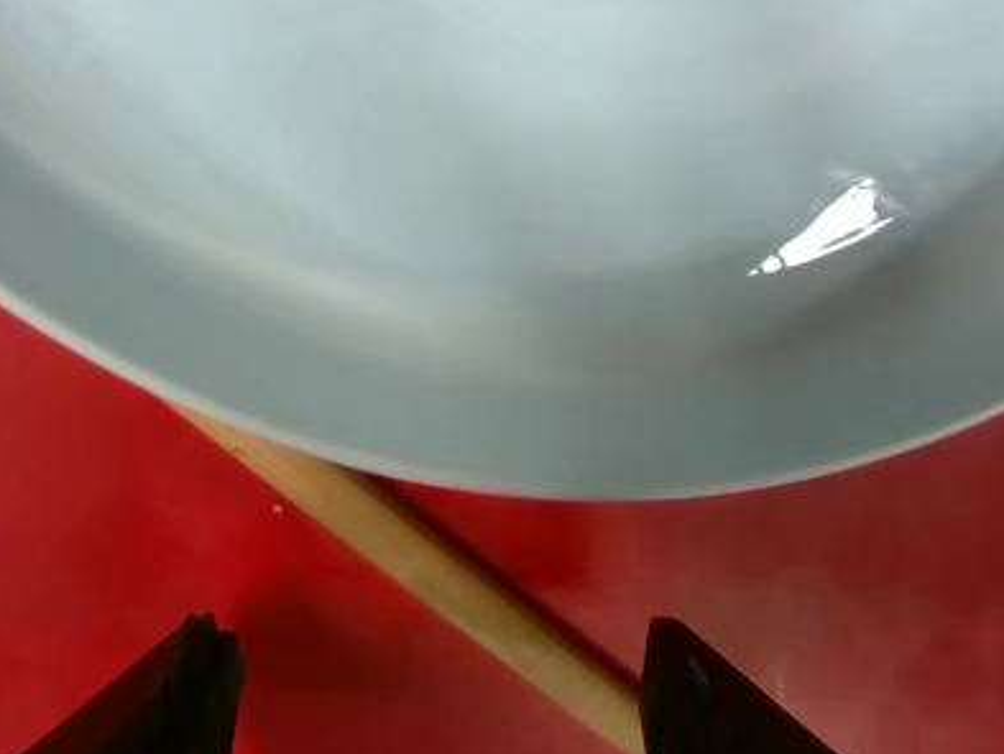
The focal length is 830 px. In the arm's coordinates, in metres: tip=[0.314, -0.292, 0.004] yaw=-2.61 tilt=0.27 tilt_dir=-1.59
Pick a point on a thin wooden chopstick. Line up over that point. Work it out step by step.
Thin wooden chopstick: pixel (438, 578)
Spot straight below the gripper: (421, 616)
Offset right in the image ≈ 0.002 m
Offset up in the image ≈ 0.006 m
Image right, in the arm's axes = (cos(yaw), sin(yaw)) = (cos(-2.61), sin(-2.61)) = (-0.862, -0.507)
Image up, in the arm's axes = (-sin(yaw), cos(yaw)) = (0.507, -0.862)
Move = offset right × image right + offset up × image up = 0.002 × (-0.862, -0.507) + 0.006 × (0.507, -0.862) = (0.001, -0.006) m
Goal = tip + move = (0.314, -0.292) + (0.001, -0.006) = (0.315, -0.298) m
Distance to move = √(0.001² + (-0.006)²) = 0.006 m
Lined up before the move (within 0.02 m)? 0.006 < 0.02, so yes
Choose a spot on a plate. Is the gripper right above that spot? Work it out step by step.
Plate: pixel (466, 164)
Spot straight below the gripper: (421, 616)
Offset right in the image ≈ 0.004 m
Offset up in the image ≈ 0.056 m
Image right, in the arm's axes = (cos(yaw), sin(yaw)) = (cos(-2.61), sin(-2.61)) = (-0.862, -0.507)
Image up, in the arm's axes = (-sin(yaw), cos(yaw)) = (0.507, -0.862)
Move = offset right × image right + offset up × image up = 0.004 × (-0.862, -0.507) + 0.056 × (0.507, -0.862) = (0.025, -0.050) m
Goal = tip + move = (0.314, -0.292) + (0.025, -0.050) = (0.339, -0.342) m
Distance to move = √(0.025² + (-0.050)²) = 0.056 m
Lined up (within 0.02 m)? 0.056 ≥ 0.02, so no
